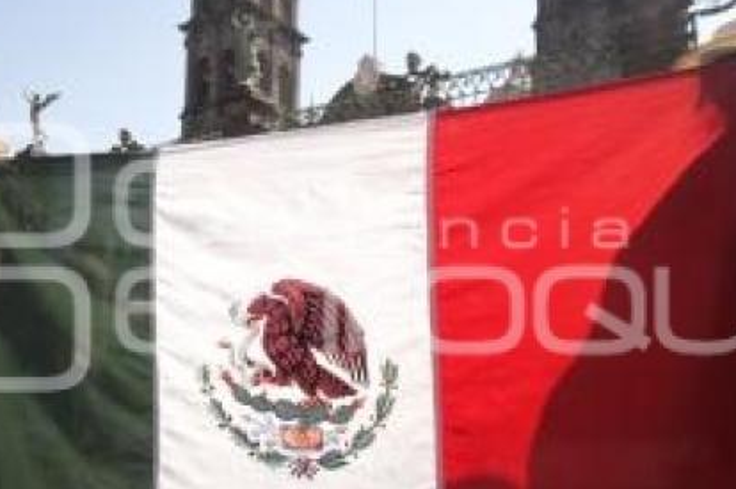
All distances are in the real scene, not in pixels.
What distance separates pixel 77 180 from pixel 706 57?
193 centimetres

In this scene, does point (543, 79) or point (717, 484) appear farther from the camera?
point (543, 79)

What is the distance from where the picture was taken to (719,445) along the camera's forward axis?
77.8 inches

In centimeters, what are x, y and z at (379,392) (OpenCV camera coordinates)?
(3, 38, 233)

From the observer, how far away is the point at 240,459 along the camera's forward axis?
2.39 m

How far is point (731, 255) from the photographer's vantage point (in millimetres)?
2057

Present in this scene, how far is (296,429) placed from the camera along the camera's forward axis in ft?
7.72

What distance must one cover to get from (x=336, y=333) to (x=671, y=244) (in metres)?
0.87

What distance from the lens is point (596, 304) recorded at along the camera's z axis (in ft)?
7.08

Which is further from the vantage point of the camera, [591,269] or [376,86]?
[376,86]

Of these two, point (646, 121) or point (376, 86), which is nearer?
point (646, 121)

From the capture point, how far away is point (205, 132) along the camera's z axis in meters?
39.2

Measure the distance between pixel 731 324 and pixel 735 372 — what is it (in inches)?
4.2

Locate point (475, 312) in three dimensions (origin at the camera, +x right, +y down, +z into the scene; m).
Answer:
(0.27, 0.17, 2.30)

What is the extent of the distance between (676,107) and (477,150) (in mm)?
496

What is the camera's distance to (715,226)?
208 cm

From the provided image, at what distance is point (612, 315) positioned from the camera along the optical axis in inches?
84.2

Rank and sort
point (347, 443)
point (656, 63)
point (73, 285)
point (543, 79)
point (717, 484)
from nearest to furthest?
point (717, 484) → point (347, 443) → point (73, 285) → point (656, 63) → point (543, 79)

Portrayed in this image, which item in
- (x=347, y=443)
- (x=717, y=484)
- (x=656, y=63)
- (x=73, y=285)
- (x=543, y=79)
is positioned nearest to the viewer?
(x=717, y=484)

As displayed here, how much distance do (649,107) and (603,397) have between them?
0.71 m

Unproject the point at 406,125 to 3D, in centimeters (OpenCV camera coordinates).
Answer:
(10, -33, 248)

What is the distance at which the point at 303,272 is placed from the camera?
2.46 m

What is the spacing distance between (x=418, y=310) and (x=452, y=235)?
0.22 metres
